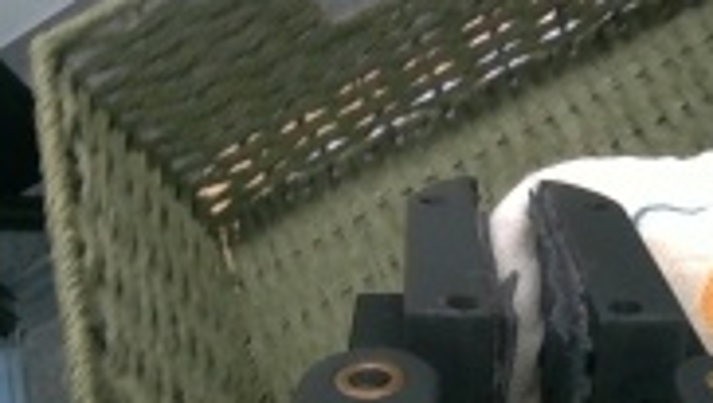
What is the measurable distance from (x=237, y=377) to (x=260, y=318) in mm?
38

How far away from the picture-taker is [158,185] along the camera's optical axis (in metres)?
0.31

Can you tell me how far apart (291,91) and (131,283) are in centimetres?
10.4

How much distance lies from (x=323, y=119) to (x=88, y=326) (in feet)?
0.48

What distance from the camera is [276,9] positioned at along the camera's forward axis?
0.29 m

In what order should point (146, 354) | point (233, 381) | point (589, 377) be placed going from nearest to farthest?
point (589, 377) → point (146, 354) → point (233, 381)

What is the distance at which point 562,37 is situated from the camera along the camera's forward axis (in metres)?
0.34

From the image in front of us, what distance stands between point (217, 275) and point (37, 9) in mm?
1438

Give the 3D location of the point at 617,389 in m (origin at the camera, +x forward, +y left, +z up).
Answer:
(0.081, -0.026, -0.019)

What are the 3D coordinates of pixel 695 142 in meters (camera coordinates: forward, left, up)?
(0.293, -0.120, 0.021)

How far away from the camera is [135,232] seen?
269mm

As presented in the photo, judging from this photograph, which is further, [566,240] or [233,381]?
[233,381]

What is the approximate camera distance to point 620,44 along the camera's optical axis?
0.33m

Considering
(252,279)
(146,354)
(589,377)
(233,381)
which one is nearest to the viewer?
(589,377)

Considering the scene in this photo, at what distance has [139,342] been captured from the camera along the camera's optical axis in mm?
232

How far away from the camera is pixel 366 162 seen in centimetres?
34.8

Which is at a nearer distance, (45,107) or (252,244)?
(45,107)

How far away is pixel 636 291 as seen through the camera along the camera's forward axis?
0.281ft

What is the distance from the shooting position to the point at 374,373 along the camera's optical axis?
0.08 metres

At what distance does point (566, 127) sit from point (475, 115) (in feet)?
0.12

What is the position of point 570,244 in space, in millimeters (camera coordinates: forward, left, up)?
(97, -25, -5)

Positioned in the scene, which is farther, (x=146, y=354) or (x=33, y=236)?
(x=33, y=236)
